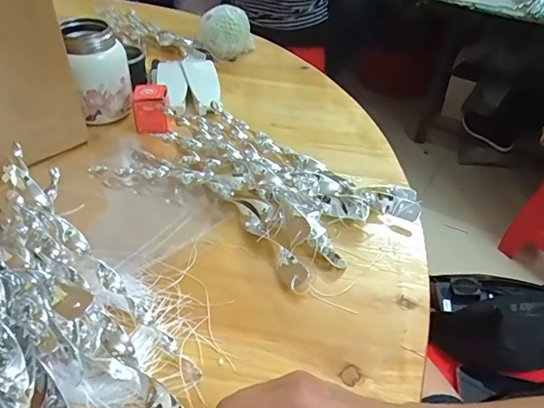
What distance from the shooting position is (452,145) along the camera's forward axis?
5.872 ft

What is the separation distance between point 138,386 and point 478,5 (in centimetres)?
155.2

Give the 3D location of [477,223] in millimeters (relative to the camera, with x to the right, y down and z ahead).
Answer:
(919, 86, 1996)

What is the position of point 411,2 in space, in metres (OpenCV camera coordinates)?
(0.471, -0.681, 1.506)

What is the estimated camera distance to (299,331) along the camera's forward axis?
0.411 m

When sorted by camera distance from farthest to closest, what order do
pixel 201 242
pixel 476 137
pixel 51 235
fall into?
pixel 476 137 → pixel 201 242 → pixel 51 235

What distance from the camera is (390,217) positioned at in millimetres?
510

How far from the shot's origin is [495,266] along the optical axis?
1.471 metres

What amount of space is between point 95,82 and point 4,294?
0.339 meters

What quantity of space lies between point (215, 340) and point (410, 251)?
0.223 meters

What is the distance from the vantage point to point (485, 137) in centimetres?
176.7

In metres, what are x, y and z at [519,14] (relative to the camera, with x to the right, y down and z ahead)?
(0.767, -0.586, 1.377)

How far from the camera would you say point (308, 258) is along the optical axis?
18.53 inches

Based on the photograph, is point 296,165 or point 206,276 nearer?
point 206,276

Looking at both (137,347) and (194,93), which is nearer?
(137,347)

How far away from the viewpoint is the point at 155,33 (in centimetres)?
82.6

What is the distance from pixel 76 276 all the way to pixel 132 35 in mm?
579

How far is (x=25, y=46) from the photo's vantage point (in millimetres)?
496

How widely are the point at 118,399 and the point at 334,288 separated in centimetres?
21.6

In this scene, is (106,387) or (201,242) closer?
(106,387)

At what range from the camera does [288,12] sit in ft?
4.539

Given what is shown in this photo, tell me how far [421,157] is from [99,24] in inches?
60.45

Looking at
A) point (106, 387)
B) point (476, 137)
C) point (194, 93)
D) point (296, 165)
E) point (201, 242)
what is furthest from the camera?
point (476, 137)
